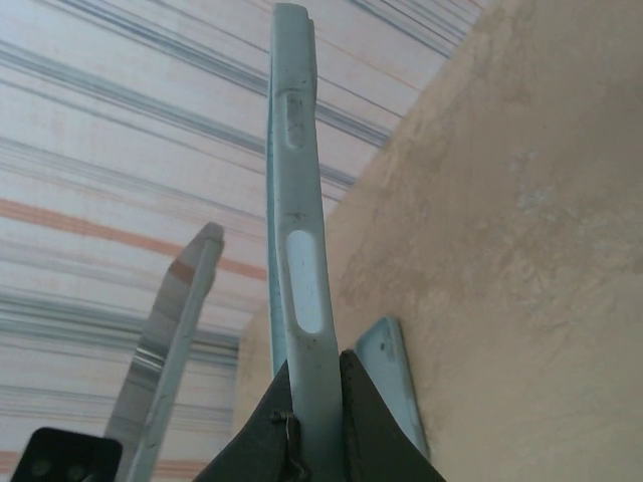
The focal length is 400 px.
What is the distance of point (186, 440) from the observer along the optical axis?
794mm

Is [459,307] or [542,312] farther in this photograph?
[459,307]

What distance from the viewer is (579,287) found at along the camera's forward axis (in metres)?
0.242

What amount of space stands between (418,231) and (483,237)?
0.089 metres

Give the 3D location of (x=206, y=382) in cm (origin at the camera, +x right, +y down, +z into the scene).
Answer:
(-25.1, 32.0, 87.9)

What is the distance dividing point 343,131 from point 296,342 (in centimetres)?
46.8

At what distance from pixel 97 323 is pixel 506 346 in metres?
0.816

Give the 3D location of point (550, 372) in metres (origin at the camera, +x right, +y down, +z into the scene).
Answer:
(0.144, 0.083, 0.245)

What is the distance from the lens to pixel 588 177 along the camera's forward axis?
0.843 ft

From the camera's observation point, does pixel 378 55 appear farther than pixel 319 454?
Yes

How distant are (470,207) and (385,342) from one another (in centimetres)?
15.9

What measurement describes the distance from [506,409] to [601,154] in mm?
179

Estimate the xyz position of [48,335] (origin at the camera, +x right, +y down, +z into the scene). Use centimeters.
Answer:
(-54.2, 19.5, 78.7)

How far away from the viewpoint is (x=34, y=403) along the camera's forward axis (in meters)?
0.716

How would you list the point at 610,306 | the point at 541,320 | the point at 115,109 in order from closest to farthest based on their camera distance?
1. the point at 610,306
2. the point at 541,320
3. the point at 115,109

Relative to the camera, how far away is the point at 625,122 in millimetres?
244

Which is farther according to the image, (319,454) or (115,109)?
(115,109)

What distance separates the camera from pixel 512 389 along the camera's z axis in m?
0.264

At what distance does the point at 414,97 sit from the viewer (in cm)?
48.1

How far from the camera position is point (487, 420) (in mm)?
275

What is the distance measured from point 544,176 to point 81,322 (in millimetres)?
870

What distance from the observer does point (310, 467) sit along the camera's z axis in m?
0.066

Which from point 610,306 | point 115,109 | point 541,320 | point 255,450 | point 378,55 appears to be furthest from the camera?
point 115,109
